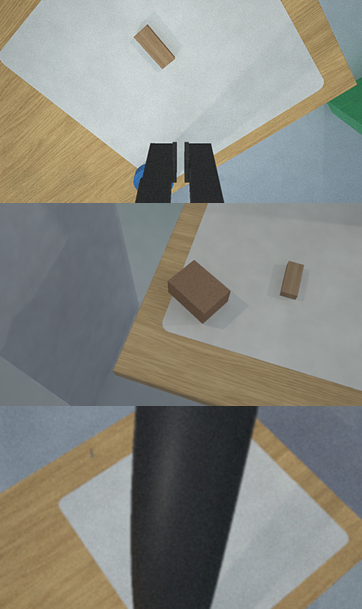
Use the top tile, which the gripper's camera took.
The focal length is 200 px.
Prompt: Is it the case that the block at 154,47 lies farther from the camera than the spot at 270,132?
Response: no

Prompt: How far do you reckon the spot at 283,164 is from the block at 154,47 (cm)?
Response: 178.6 centimeters

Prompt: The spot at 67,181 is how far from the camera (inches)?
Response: 18.7 inches

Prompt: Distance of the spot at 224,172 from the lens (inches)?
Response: 69.6 inches

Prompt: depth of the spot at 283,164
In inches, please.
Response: 68.2 inches

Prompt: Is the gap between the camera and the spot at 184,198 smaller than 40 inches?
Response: no

